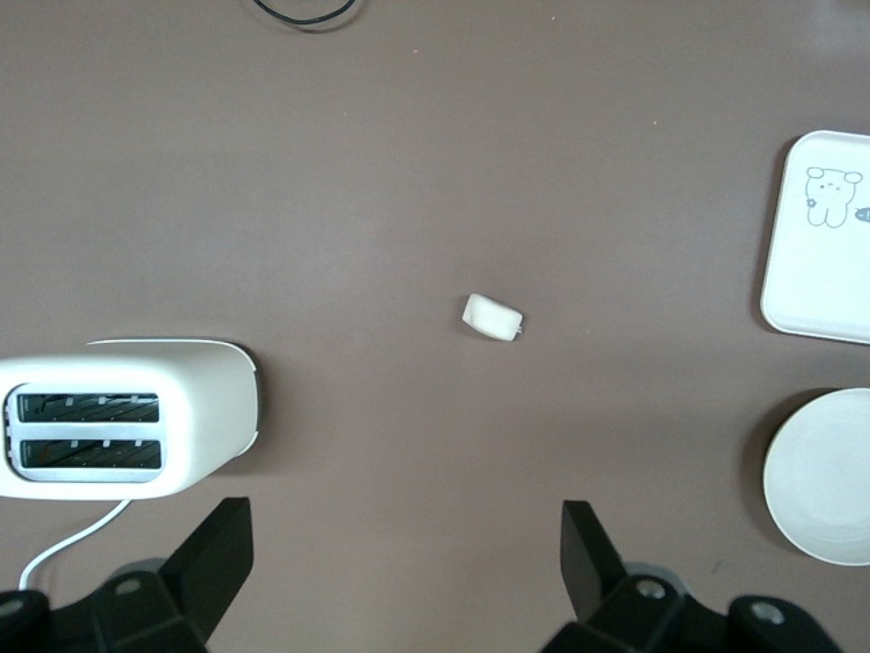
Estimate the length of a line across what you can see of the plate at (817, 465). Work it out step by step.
Actual size ≈ 17.7 cm
Opposite edges: (816, 400), (816, 557)
Apparent size = 557 − 400 = 157 px
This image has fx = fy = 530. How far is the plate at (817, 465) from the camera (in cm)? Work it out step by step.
Distance from the camera = focal length × actual size ÷ apparent size = 530 × 17.7 ÷ 157 = 59.8 cm
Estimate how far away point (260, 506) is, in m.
0.62
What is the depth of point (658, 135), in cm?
58.1
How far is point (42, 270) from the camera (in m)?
0.61
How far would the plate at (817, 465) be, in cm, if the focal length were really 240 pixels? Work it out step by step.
Distance from the camera = focal length × actual size ÷ apparent size = 240 × 17.7 ÷ 157 = 27.1 cm
